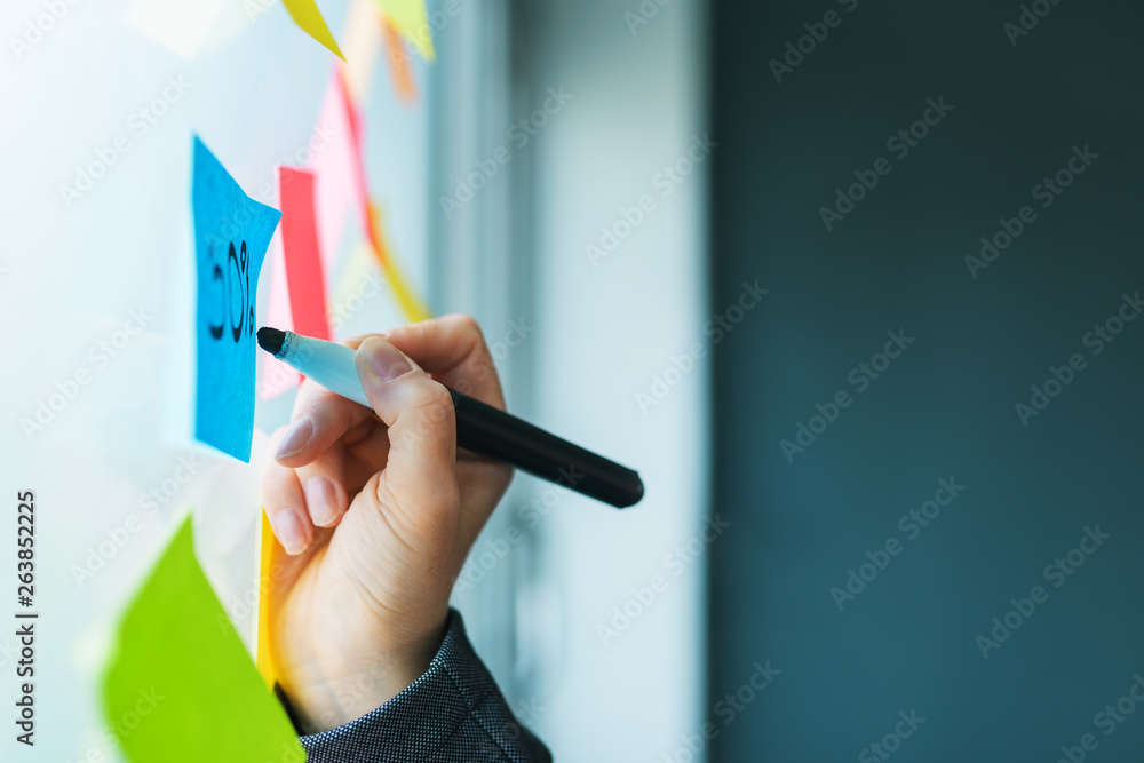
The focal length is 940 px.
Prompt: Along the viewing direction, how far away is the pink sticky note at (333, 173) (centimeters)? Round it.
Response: The depth is 31 cm.

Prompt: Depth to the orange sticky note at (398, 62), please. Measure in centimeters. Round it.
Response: The camera is 37 cm from the orange sticky note at (398, 62).

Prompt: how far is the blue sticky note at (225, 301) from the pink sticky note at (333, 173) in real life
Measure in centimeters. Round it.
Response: Best guess: 11 cm.

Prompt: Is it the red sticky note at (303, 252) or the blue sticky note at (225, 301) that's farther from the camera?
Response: Probably the red sticky note.

